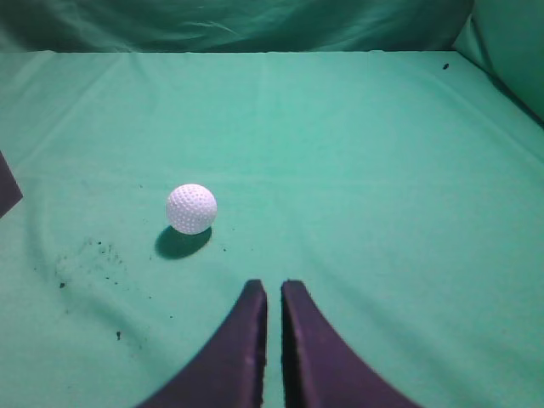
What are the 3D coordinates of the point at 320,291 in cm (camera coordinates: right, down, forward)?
(3.2, 7.2, 29.1)

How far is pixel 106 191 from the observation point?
1.286 ft

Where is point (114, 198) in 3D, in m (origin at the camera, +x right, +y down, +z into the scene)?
(-0.146, 0.009, 0.383)

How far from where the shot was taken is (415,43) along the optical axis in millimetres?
695

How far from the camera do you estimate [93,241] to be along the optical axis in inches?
13.29

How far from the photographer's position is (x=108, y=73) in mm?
641

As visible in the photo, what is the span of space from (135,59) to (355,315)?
1.915 ft

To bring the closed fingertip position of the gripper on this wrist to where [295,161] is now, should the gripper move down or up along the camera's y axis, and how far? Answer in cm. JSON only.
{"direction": "up", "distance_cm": 5.3}

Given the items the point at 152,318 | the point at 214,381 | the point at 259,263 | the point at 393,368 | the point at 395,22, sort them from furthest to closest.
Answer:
the point at 395,22 → the point at 259,263 → the point at 152,318 → the point at 393,368 → the point at 214,381

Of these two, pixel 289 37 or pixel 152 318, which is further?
pixel 289 37

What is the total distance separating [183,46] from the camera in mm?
722

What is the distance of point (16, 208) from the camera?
0.37 metres

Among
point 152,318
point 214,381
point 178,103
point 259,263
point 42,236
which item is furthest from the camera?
point 178,103

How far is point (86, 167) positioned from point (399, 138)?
0.33 m

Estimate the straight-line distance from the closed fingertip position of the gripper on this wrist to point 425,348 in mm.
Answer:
177

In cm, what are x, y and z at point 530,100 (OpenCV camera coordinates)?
(30.7, -10.5, 50.3)

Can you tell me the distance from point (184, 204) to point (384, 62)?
449 mm

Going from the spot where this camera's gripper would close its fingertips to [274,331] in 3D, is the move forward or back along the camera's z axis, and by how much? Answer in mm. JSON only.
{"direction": "forward", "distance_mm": 145}

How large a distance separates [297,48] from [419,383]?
59.0 centimetres

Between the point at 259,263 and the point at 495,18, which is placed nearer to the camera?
the point at 259,263

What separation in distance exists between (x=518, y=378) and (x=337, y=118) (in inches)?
12.98

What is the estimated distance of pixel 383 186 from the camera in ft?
1.27

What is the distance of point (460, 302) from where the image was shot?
28.0 cm

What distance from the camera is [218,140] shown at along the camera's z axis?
0.46 meters

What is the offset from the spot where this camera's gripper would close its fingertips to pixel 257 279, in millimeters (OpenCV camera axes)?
(-10, 40, 180)

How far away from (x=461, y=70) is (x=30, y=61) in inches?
26.89

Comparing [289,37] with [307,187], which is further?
[289,37]
